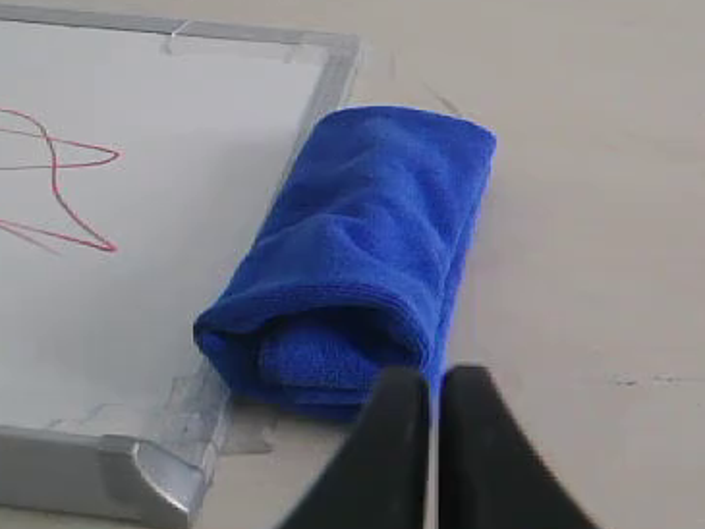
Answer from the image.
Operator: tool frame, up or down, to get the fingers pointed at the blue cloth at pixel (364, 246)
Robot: For pointing at the blue cloth at pixel (364, 246), the required vertical shift in the end effector's frame is down.
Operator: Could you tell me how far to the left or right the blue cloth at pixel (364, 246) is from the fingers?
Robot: Centering the tool tip on the blue cloth at pixel (364, 246) calls for a sideways translation of 2.9 centimetres to the left.
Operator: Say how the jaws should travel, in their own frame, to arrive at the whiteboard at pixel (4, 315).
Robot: The fingertips will meet the whiteboard at pixel (4, 315) after a gripper-frame move of 16.6 centimetres to the left, 10.1 centimetres down and 22.3 centimetres forward.
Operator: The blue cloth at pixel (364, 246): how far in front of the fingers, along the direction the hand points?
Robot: The blue cloth at pixel (364, 246) lies ahead of the gripper tips, along the gripper axis, by 20.5 centimetres.
